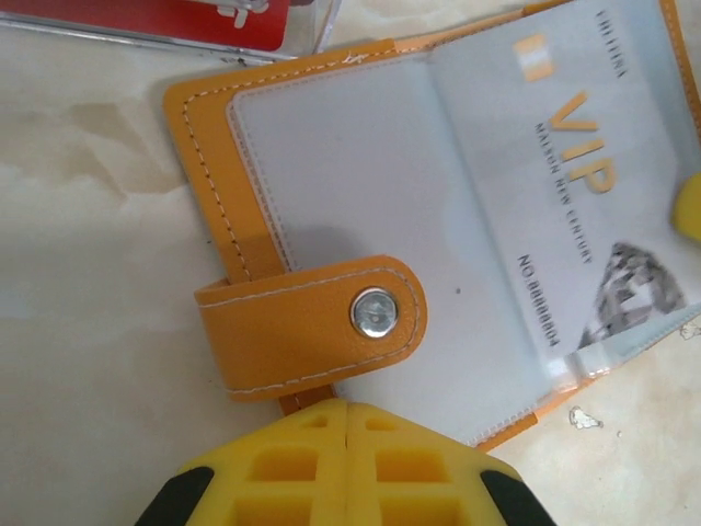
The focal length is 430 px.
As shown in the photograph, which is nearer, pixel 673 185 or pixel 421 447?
pixel 421 447

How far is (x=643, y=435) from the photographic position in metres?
0.127

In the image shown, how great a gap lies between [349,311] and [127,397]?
48mm

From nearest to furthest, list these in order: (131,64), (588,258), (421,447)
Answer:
(421,447), (131,64), (588,258)

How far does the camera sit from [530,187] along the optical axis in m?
0.110

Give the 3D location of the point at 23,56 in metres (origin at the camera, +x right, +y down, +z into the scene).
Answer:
(-0.064, -0.042, 0.086)

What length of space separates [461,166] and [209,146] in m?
0.059

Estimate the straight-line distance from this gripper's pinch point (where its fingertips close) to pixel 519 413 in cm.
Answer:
4.3

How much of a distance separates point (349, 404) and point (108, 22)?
0.308ft

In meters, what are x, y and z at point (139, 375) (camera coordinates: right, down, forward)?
(-0.041, 0.022, 0.087)

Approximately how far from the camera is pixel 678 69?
131mm

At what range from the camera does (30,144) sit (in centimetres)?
8.5

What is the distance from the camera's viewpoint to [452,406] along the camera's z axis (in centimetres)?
9.9

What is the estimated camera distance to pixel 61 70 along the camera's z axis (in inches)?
3.45

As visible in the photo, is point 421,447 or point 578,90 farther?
point 578,90

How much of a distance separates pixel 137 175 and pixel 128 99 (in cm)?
1.7

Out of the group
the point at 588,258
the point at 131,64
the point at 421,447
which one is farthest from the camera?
the point at 588,258

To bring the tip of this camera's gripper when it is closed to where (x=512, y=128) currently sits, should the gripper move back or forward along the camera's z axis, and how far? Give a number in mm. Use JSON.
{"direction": "forward", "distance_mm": 17}

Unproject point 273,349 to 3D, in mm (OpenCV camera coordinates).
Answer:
(-13, 15, 79)

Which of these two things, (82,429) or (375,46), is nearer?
(82,429)

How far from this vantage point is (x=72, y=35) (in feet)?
0.291

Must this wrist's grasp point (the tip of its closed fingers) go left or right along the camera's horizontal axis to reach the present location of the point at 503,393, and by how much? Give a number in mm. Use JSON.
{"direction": "right", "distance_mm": 38}

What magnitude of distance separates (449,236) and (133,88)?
3.06 inches

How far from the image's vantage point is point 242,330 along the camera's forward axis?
0.259ft

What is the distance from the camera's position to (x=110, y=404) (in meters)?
0.084

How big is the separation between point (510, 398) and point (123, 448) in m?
0.086

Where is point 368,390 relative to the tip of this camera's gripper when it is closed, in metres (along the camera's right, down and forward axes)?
(0.005, -0.007, 0.000)
